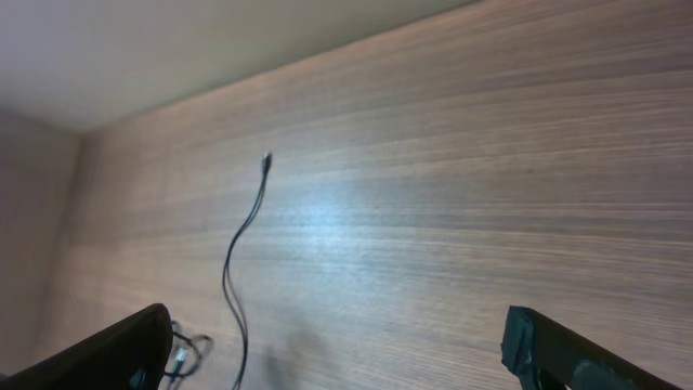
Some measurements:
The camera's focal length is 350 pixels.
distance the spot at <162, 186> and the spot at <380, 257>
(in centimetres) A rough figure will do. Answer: Approximately 44 centimetres.
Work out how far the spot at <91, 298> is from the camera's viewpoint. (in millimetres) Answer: 673 millimetres from the camera.
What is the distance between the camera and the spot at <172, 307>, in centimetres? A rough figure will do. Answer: The camera is 53 centimetres from the spot at <172, 307>.
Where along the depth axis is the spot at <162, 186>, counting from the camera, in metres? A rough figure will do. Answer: Maybe 0.61 metres.
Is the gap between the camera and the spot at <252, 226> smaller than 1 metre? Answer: Yes.
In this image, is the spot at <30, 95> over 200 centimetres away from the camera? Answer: No.
